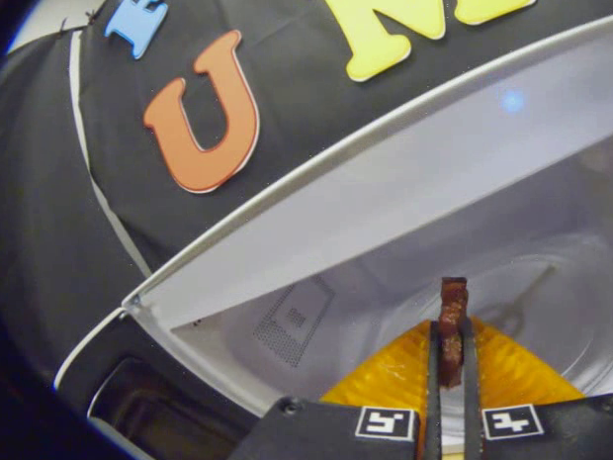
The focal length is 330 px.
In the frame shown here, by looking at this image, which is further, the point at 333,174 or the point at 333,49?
the point at 333,49

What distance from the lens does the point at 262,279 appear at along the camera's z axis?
0.415 ft

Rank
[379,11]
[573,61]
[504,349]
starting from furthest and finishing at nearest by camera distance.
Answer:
[379,11], [504,349], [573,61]

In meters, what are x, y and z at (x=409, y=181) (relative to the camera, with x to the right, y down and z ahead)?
(0.029, -0.015, 0.084)

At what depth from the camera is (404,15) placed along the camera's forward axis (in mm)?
383

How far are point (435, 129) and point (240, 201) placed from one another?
0.585 m

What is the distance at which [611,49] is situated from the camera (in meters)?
0.039

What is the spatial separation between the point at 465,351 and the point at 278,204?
9.2 centimetres

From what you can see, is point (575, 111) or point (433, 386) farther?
point (433, 386)

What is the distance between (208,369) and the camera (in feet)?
0.630

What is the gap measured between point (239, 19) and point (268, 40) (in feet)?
0.352

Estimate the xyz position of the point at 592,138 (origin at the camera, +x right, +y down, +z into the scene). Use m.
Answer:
(0.073, -0.027, 0.054)

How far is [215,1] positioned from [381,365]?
77.6 cm

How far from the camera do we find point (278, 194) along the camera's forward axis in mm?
103

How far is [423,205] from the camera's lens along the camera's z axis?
86mm

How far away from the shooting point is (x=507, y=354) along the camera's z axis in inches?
3.71

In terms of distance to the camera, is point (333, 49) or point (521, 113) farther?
point (333, 49)

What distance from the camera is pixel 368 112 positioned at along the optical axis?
1.582ft

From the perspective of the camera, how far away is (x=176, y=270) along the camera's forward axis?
148 mm

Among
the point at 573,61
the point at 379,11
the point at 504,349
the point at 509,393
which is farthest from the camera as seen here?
the point at 379,11

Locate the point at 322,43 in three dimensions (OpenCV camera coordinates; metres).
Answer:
(-0.003, -0.357, 0.466)

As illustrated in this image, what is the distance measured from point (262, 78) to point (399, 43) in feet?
0.849

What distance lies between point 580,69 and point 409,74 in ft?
1.499
